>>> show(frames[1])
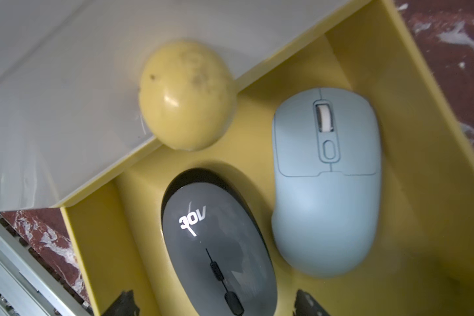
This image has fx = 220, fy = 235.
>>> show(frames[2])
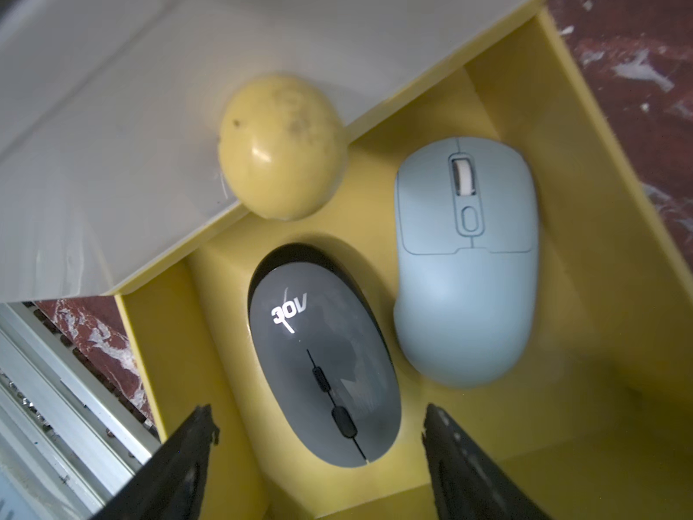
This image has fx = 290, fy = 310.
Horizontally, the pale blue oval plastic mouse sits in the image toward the right.
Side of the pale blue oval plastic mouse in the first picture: right.
